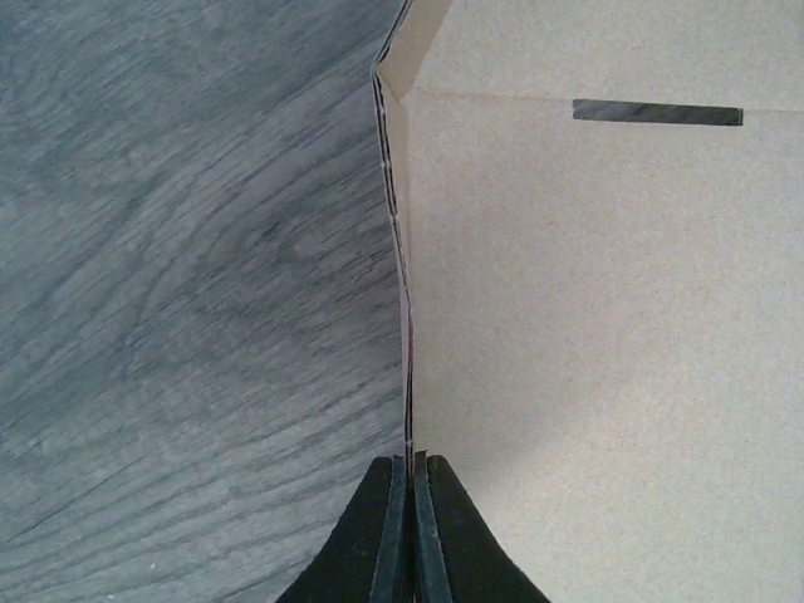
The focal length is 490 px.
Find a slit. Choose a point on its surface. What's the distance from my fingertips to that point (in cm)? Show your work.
Where the fingertips would meet: pixel (410, 485), depth: about 9.5 cm
Slit: pixel (587, 109), depth: about 16.1 cm
Ahead = object depth - fingertip depth = 16.1 - 9.5 = 6.6 cm
Right of the fingertips: about 5.9 cm
Down from the fingertips: about -9.9 cm
Distance = sqrt(ahead^2 + right^2 + down^2) = sqrt(6.6^2 + 5.9^2 + (-9.9)^2) = 13.3 cm
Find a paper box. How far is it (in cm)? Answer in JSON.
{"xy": [604, 270], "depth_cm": 16.5}
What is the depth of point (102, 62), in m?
0.186
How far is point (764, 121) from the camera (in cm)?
15.3
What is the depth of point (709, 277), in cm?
16.0
